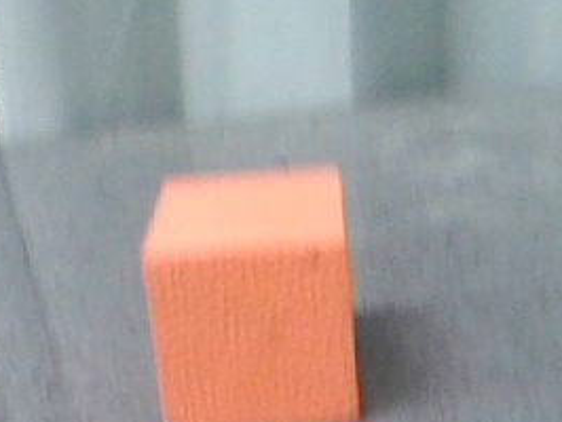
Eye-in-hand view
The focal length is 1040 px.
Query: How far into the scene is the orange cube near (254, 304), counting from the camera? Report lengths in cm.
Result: About 30.0 cm from the camera.
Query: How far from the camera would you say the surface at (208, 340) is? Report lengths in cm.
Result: The depth is 30.4 cm.
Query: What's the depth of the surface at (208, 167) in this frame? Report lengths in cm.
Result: The surface at (208, 167) sits about 57.1 cm away.
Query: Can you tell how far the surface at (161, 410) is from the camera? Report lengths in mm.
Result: Looks like 331 mm.
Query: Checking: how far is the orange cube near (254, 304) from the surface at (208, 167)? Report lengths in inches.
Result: My estimate is 10.9 in.
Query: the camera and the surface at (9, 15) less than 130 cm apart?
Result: yes
